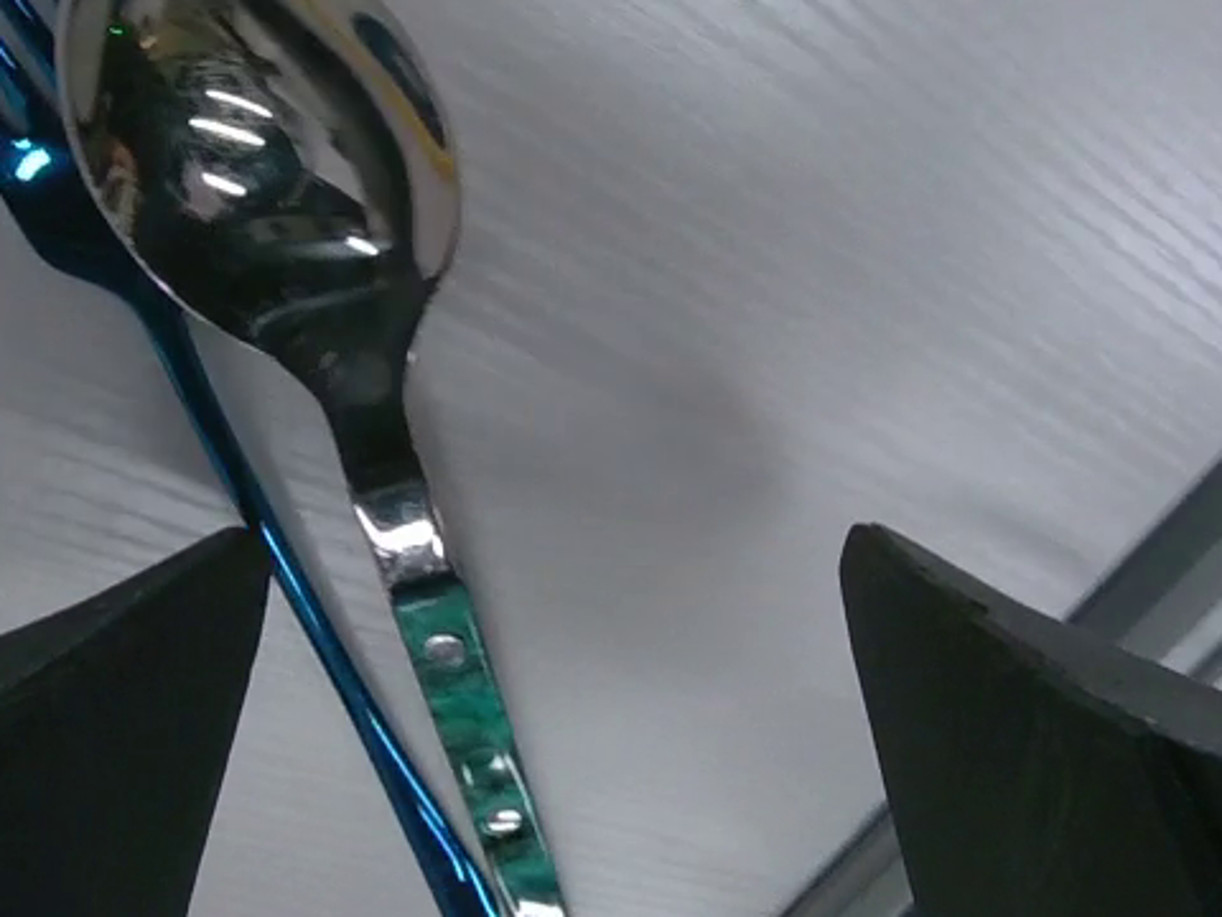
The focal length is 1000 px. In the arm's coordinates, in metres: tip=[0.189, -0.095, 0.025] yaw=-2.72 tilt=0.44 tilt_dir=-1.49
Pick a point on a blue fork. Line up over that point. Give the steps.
Blue fork: pixel (24, 154)
Going straight down, the gripper lands at: (536, 491)
Offset right in the picture ≈ -0.064 m
Offset up in the picture ≈ 0.057 m
Picture right, in the arm's axes = (cos(yaw), sin(yaw)) = (cos(-2.72), sin(-2.72)) = (-0.912, -0.409)
Picture up, in the arm's axes = (-sin(yaw), cos(yaw)) = (0.409, -0.912)
Move = offset right * picture right + offset up * picture up = -0.064 * (-0.912, -0.409) + 0.057 * (0.409, -0.912) = (0.082, -0.026) m
Target = tip + move = (0.189, -0.095) + (0.082, -0.026) = (0.271, -0.121) m
Distance to move = sqrt(0.082^2 + (-0.026)^2) = 0.086 m
Already lined up (within 0.02 m)? 0.086 >= 0.02, so no
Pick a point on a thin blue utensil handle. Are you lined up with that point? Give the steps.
Thin blue utensil handle: pixel (459, 887)
Going straight down, the gripper lands at: (536, 491)
Offset right in the picture ≈ -0.017 m
Offset up in the picture ≈ -0.094 m
Picture right, in the arm's axes = (cos(yaw), sin(yaw)) = (cos(-2.72), sin(-2.72)) = (-0.912, -0.409)
Picture up, in the arm's axes = (-sin(yaw), cos(yaw)) = (0.409, -0.912)
Move = offset right * picture right + offset up * picture up = -0.017 * (-0.912, -0.409) + (-0.094) * (0.409, -0.912) = (-0.023, 0.093) m
Target = tip + move = (0.189, -0.095) + (-0.023, 0.093) = (0.166, -0.002) m
Distance to move = sqrt((-0.023)^2 + 0.093^2) = 0.096 m
Lined up (within 0.02 m)? 0.096 >= 0.02, so no
